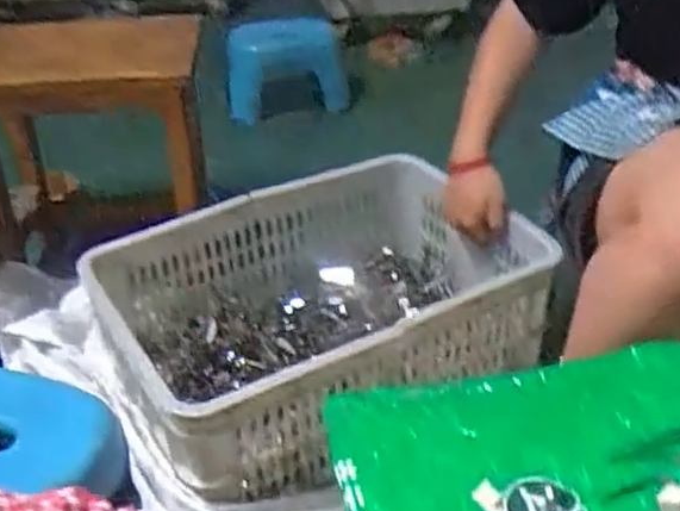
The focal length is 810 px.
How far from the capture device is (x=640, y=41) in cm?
114.3

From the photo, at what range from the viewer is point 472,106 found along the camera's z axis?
1.22 metres

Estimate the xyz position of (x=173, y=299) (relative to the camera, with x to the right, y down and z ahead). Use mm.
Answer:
(-237, 63, 1144)

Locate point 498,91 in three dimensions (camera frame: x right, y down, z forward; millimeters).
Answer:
(236, -245, 1208)

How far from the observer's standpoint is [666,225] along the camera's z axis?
768 millimetres

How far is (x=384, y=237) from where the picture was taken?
1257 mm

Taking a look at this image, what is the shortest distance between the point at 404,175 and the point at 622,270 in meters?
0.39

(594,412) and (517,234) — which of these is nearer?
(594,412)

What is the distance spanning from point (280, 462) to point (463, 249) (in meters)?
0.40

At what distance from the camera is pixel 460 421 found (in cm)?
59.5

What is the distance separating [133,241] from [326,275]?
0.891 ft

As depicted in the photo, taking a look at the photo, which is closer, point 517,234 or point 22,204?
point 517,234

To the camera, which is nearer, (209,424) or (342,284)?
(209,424)

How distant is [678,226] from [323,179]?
47.8 cm

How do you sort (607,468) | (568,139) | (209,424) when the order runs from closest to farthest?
(607,468) < (209,424) < (568,139)

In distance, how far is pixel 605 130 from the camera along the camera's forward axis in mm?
952

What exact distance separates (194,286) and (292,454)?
1.097ft

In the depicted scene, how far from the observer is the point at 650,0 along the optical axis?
41.77 inches

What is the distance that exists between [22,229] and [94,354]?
46.6 cm

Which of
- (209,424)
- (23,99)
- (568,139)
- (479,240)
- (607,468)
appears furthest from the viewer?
(23,99)

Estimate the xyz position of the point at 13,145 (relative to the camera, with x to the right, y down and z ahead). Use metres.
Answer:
(-0.531, -0.178, 1.309)

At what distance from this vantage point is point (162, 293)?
1133 mm

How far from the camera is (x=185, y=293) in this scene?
1.15 m
